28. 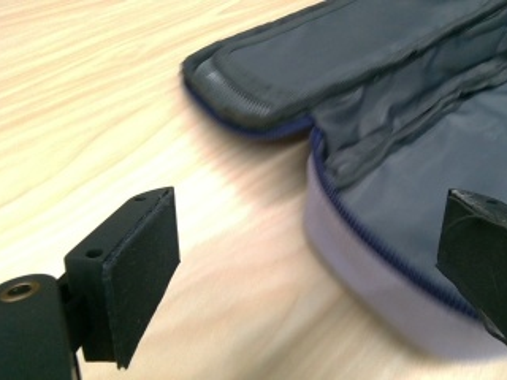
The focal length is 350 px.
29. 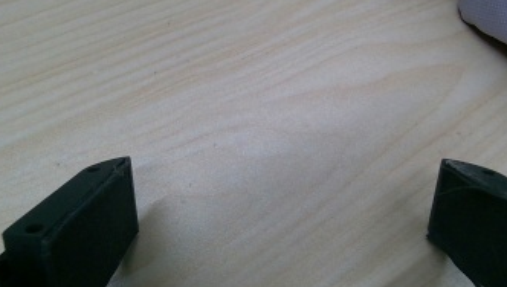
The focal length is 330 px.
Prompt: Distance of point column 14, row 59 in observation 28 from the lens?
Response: 22.9 centimeters.

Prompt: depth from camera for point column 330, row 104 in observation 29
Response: Looks like 12.0 centimeters.

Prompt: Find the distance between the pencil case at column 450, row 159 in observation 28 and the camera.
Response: It's roughly 18.0 centimeters from the lens.

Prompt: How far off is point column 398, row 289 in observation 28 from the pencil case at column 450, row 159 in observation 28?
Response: About 10.0 centimeters apart.

